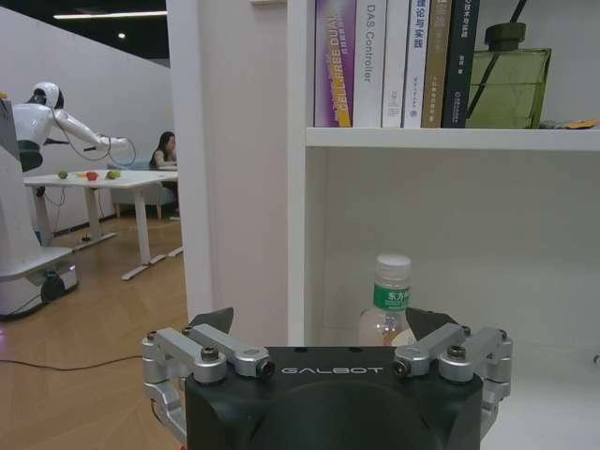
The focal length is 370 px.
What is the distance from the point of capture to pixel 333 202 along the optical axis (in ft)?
2.012

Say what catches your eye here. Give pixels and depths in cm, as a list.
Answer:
- plastic bottle (384, 314): 41.9 cm

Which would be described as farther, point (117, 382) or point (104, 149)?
point (104, 149)

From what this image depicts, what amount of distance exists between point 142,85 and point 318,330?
571.0 centimetres

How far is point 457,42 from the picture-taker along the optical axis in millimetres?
364

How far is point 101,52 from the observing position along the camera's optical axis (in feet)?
14.965

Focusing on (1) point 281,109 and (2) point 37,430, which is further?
(2) point 37,430

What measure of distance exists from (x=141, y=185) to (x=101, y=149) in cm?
39.1

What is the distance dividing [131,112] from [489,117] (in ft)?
18.243

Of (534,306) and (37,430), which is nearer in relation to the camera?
(534,306)

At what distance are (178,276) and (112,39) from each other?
15.138ft

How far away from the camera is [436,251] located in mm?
605

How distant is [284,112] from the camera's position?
59.8 cm

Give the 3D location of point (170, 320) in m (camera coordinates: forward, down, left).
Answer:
(2.225, 0.545, 0.789)

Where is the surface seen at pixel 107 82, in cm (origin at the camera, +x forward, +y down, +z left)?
(467.4, -189.2, 246.7)

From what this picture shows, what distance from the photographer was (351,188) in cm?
60.2

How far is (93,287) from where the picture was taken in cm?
269.3

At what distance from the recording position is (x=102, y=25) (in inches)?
214.93
